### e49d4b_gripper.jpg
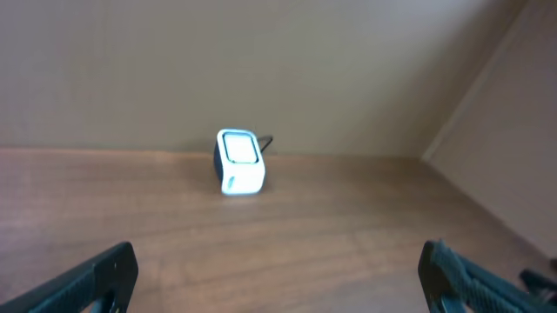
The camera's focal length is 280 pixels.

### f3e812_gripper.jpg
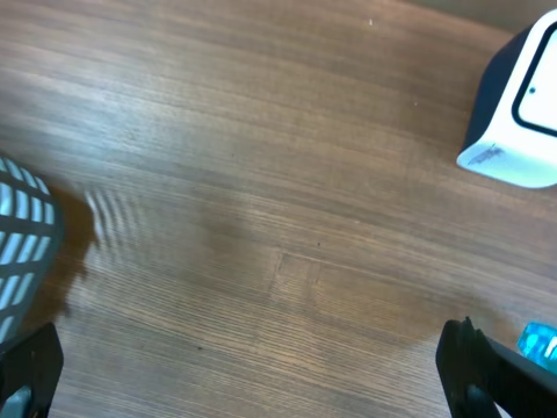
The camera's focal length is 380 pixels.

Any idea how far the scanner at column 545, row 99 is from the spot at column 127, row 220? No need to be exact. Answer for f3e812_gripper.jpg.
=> 37 cm
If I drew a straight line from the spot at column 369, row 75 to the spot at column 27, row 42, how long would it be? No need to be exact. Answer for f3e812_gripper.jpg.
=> 35 cm
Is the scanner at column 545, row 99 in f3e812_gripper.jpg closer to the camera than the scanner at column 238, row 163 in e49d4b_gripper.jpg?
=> Yes
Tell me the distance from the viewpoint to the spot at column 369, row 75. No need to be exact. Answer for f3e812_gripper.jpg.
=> 38 cm
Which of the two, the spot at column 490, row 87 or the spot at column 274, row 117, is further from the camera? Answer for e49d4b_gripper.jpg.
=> The spot at column 490, row 87
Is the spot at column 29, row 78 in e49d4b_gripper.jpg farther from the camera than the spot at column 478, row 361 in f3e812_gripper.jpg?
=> Yes
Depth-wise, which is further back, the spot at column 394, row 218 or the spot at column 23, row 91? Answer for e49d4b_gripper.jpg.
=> The spot at column 394, row 218
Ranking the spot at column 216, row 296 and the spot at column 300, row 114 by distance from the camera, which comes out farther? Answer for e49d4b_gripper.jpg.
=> The spot at column 300, row 114
